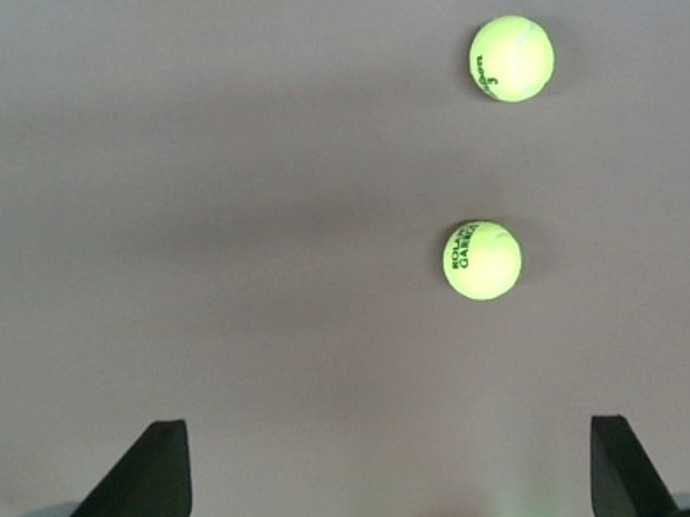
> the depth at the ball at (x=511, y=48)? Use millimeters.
I'd say 521 millimeters.
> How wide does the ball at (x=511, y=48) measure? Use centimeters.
6.4 centimeters or so.
